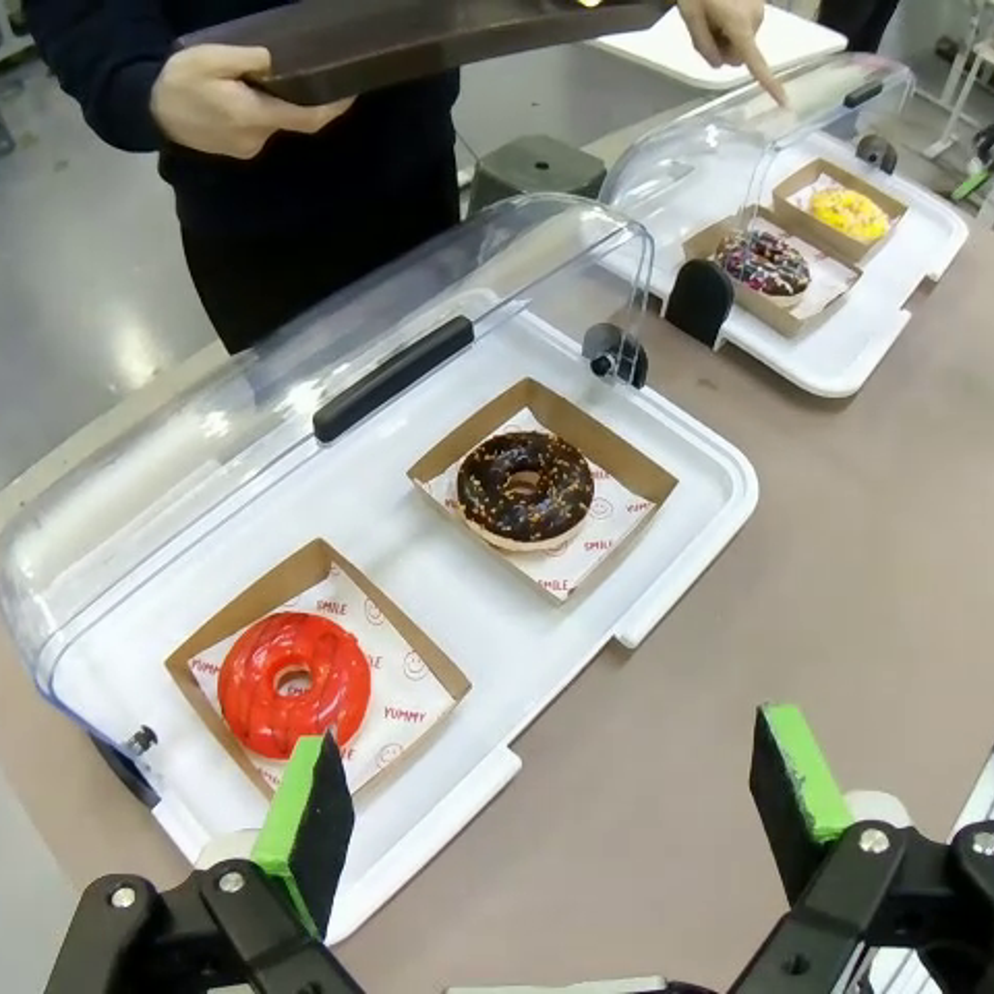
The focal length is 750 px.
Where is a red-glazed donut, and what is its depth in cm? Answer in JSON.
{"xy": [286, 642], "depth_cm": 42.1}
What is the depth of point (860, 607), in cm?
50.8
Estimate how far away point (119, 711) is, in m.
0.41
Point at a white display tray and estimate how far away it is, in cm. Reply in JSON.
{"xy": [520, 647], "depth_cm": 46.8}
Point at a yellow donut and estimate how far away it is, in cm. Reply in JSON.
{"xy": [843, 208], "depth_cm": 73.8}
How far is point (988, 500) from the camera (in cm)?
57.4
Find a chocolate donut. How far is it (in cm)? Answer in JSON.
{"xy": [524, 481], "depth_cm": 50.6}
